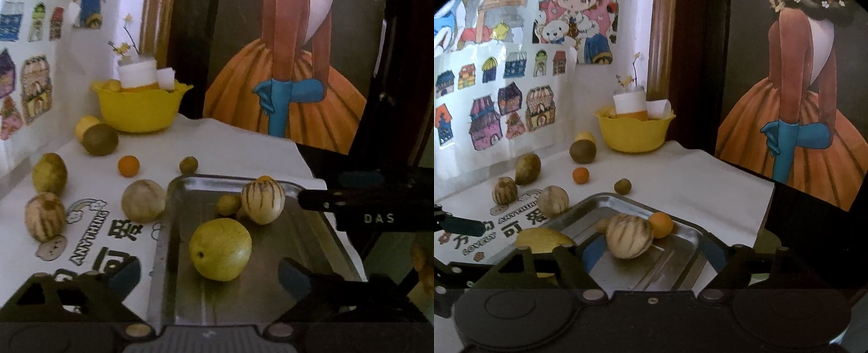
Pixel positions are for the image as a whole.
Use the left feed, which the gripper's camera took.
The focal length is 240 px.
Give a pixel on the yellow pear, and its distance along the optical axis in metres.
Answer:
[219, 248], 0.181 metres

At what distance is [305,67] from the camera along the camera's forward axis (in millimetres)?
730

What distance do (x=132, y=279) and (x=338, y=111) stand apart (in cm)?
89.6

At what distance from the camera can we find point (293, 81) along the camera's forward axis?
0.760 meters

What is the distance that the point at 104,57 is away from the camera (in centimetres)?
47.8

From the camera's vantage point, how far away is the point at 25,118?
0.264 metres

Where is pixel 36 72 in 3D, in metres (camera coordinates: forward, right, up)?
(0.267, -0.270, 0.169)

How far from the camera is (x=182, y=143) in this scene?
1.545 feet

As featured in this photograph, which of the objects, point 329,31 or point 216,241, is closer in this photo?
point 216,241

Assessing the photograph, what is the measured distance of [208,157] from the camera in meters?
0.432

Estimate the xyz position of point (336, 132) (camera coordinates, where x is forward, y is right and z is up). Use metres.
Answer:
(0.839, 0.455, 0.176)

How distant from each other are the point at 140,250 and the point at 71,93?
0.353 m

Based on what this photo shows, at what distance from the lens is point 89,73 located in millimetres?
441

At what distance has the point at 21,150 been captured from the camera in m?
0.266

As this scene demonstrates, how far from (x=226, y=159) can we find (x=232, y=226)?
0.248 metres

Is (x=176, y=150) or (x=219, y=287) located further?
(x=176, y=150)

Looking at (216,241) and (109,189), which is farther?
(109,189)

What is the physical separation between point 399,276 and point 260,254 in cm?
72.9
